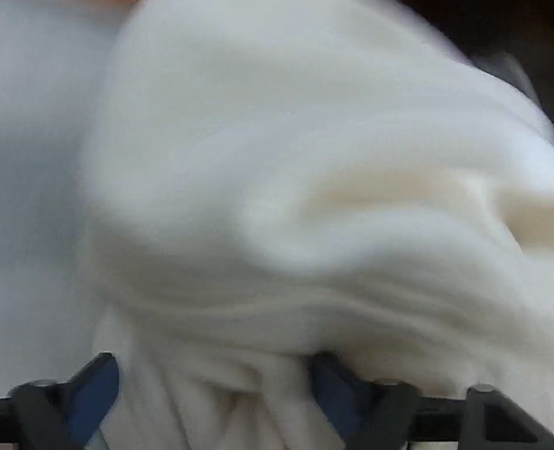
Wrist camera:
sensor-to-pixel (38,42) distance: 16.7 cm.
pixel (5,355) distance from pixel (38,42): 14.0 cm.
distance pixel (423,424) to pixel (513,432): 2.1 cm.
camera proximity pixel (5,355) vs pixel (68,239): Pixel (5,355).
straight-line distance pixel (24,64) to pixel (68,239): 8.2 cm.
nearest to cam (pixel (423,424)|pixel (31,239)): Pixel (423,424).
